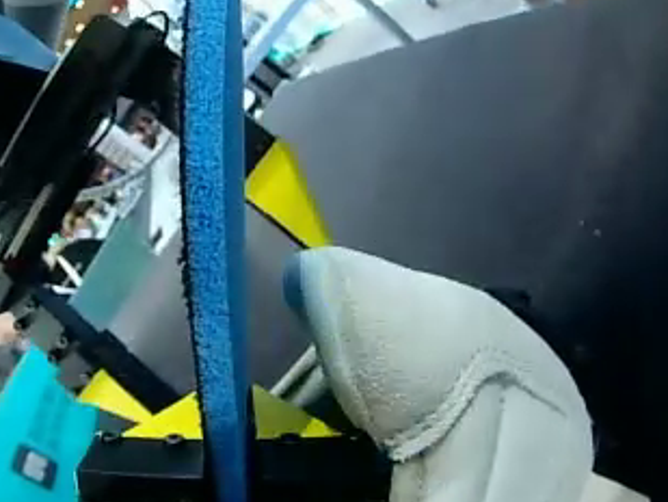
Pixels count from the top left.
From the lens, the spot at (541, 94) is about 0.26 m away.
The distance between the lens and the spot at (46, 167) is 0.14 m.
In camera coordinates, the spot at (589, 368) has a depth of 0.15 m.
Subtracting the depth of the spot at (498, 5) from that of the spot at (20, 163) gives -1.78 m.
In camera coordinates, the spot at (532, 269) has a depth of 0.20 m.
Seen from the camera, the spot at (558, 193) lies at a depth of 0.21 m.
